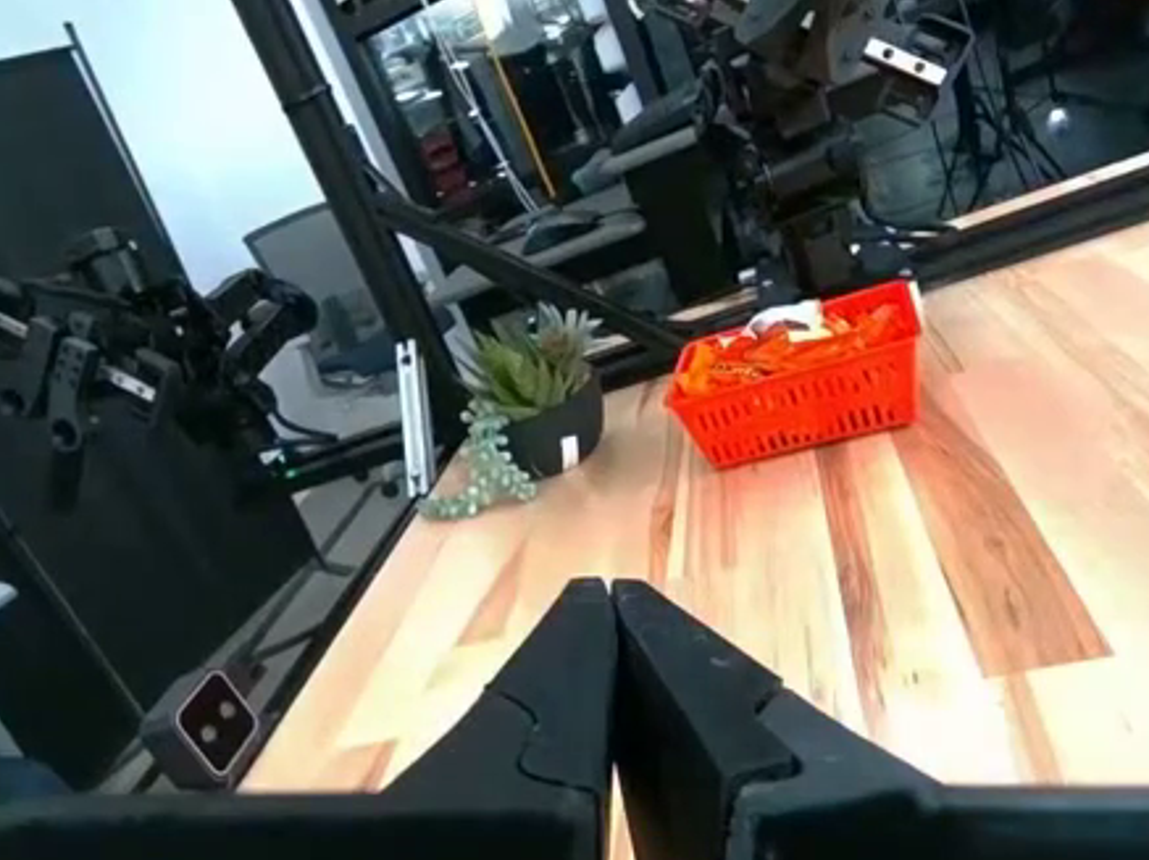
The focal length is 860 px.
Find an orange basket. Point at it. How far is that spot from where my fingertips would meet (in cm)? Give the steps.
Where the fingertips would meet: at (621, 614), depth ≈ 10.9 cm
Orange basket: at (821, 403), depth ≈ 50.9 cm
Ahead = object depth − fingertip depth = 50.9 − 10.9 = 40.0 cm
Right of the fingertips ≈ 15.9 cm
Down from the fingertips ≈ -5.7 cm
Straight-line distance = √(ahead² + right² + down²) = √(40.0² + 15.9² + (-5.7)²) = 43.4 cm
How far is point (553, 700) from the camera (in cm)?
7.2
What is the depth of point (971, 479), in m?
0.43
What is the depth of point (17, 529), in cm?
211.0
